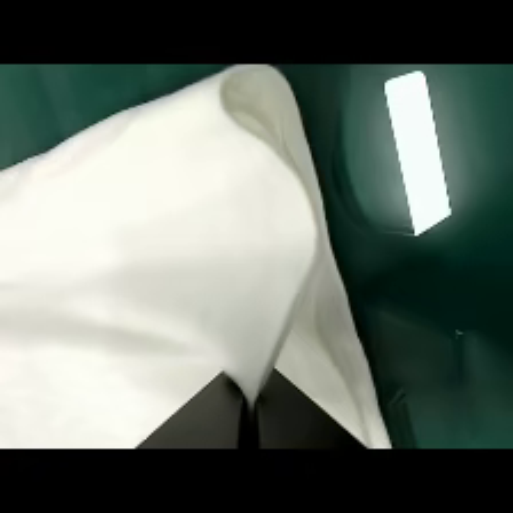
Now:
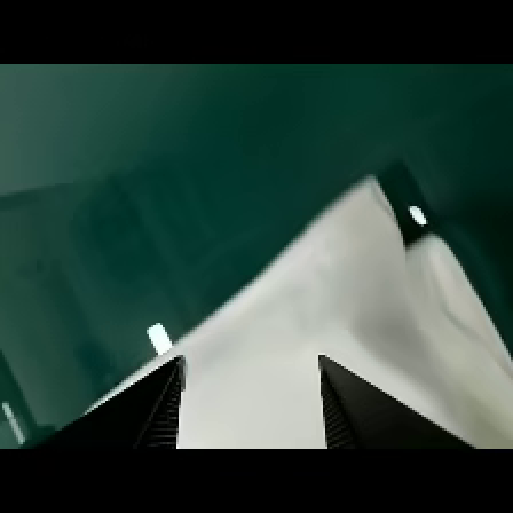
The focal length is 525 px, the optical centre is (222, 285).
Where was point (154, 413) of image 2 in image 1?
on the gripper
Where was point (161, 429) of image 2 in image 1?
on the gripper
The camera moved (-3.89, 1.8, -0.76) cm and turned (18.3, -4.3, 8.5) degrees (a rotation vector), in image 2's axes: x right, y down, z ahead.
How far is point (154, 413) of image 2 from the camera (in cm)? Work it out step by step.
Match in image 1: it moves with the camera, so can't triangulate
Estimated depth ~ 13.4 cm
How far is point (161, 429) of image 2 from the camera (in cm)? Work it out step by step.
Match in image 1: it moves with the camera, so can't triangulate
Estimated depth ~ 14.2 cm
